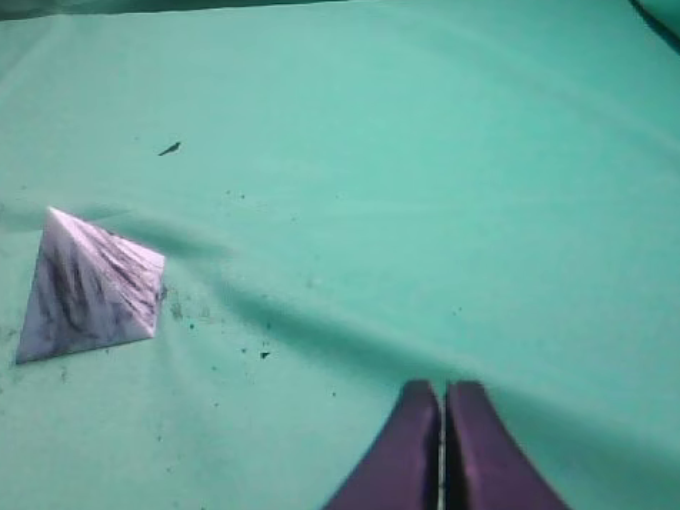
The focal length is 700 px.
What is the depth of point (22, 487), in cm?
25.5
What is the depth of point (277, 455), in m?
0.26
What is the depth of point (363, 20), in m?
0.54
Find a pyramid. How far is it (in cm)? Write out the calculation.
Pixel: (86, 287)
Endpoints: (32, 285), (159, 312)
Size in pixels = √((159 − 32)² + (312 − 285)²) = 130 px
Real size ≈ 6.0 cm
Distance = focal length × real size / size in pixels = 700 × 6.0 / 130 = 32.3 cm
